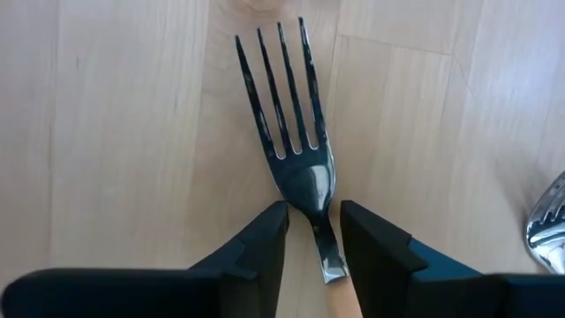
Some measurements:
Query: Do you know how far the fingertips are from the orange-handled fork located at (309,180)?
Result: 1.6 cm
